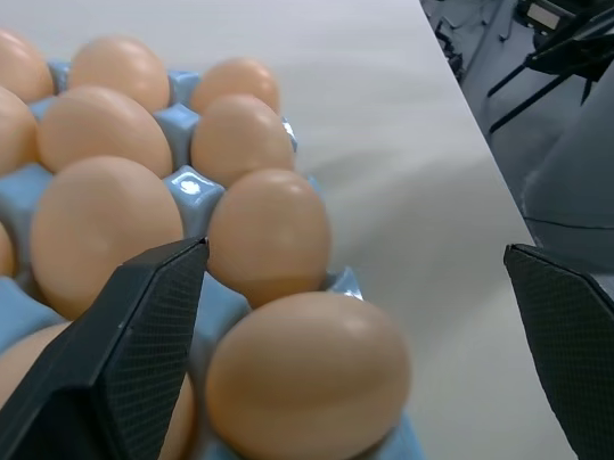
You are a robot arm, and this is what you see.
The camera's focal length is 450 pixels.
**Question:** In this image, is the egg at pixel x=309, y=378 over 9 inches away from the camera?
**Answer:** no

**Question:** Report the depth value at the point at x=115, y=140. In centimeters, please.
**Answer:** Roughly 16.0 centimeters from the viewpoint.

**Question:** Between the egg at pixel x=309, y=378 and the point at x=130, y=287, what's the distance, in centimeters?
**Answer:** roughly 4.2 centimeters

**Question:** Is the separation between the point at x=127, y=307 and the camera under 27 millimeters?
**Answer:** no

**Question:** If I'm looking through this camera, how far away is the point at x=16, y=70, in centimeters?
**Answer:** The camera is 18.6 centimeters from the point at x=16, y=70.

